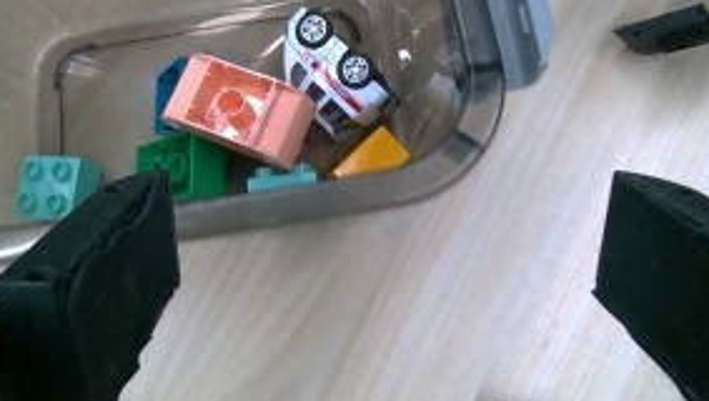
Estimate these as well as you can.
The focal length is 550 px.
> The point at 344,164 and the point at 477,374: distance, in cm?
Around 11.8 centimetres.
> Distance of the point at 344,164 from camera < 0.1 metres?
No.
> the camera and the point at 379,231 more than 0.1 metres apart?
Yes.
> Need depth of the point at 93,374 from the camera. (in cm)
7.0 centimetres.
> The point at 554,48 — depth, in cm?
It's about 29.0 centimetres away.
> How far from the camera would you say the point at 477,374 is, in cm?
Around 26.3 centimetres.
